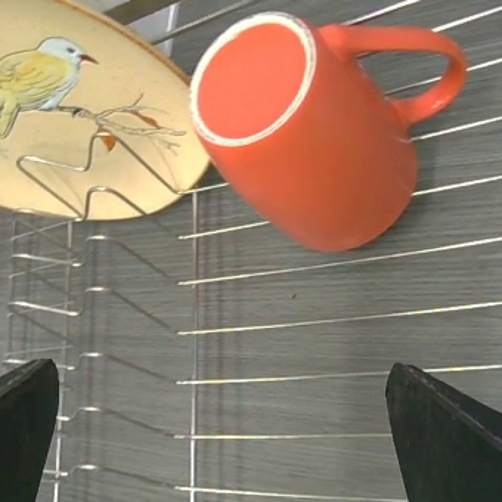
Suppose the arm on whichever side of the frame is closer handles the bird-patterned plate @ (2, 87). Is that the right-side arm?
No.
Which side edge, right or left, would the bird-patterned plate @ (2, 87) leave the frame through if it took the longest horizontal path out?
Right.
